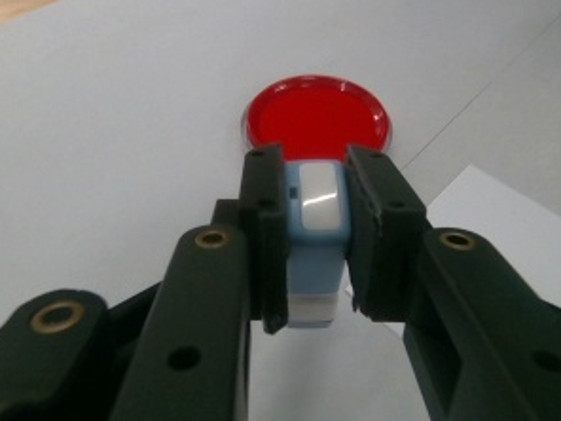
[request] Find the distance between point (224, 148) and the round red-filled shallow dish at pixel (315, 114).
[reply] 2.1 in
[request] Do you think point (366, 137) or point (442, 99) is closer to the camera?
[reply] Point (366, 137)
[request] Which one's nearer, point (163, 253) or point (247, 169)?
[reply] Point (247, 169)
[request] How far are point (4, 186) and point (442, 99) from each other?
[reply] 9.8 in
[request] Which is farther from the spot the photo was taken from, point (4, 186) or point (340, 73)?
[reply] Point (340, 73)
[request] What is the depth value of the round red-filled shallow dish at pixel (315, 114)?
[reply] 8.8 in
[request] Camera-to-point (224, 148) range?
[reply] 8.8 in
